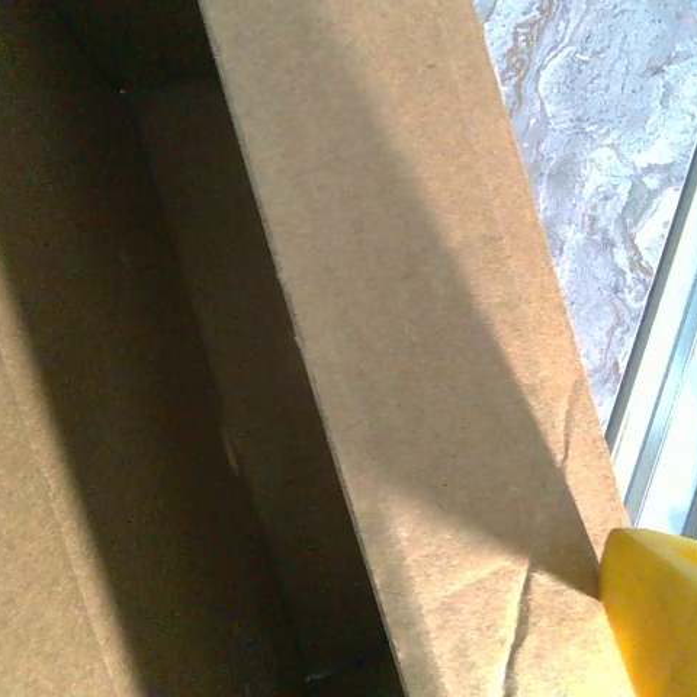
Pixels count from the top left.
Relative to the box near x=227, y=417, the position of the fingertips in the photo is lower.
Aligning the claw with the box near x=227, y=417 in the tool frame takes 4 cm to the left and 6 cm down.
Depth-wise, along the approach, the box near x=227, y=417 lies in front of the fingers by 13 cm.
